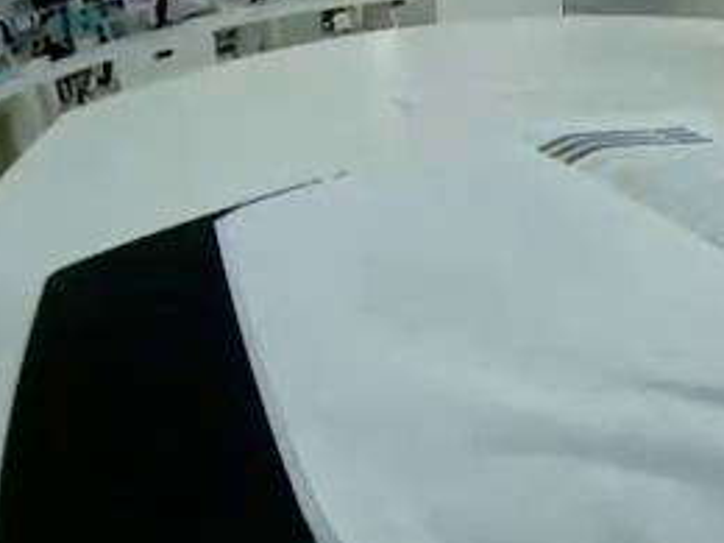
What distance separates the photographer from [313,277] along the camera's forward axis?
10.11 inches

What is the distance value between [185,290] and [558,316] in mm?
171

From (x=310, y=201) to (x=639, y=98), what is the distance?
0.321 meters

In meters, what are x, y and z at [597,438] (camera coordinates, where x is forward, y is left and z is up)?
(0.149, -0.064, -0.046)

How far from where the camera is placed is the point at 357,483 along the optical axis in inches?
6.10

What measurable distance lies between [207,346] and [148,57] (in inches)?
87.69

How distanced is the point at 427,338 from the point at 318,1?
2.659 metres

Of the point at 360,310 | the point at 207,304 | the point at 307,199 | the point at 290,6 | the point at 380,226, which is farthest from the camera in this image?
the point at 290,6

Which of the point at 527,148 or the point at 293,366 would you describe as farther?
the point at 527,148

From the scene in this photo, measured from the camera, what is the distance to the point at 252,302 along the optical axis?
0.250 m

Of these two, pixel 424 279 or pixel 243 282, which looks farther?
pixel 243 282

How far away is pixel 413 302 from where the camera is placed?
0.225 meters

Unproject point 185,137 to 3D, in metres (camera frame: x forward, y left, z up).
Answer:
(0.535, 0.173, 0.127)

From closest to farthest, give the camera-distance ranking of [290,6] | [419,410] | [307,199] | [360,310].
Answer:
[419,410]
[360,310]
[307,199]
[290,6]

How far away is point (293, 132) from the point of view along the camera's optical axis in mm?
477

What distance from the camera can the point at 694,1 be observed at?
2486mm

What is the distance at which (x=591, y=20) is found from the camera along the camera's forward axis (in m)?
1.001

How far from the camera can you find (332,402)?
0.186 meters

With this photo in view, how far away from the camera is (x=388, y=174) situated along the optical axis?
0.344 meters

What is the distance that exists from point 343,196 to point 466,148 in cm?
8.4

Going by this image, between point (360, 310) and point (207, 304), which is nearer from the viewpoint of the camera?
point (360, 310)

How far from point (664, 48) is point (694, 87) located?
0.898 ft

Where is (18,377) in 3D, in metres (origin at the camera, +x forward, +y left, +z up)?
(0.238, 0.165, -0.042)
